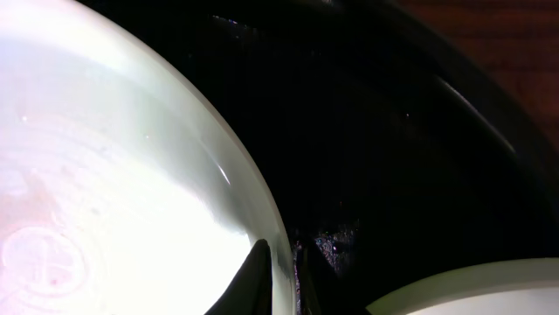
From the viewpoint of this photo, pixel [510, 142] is 87 mm away.
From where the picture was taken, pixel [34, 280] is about 111 mm away.
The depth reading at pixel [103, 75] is 87 mm.
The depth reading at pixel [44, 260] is 109 mm.
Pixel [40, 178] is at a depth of 100 mm.
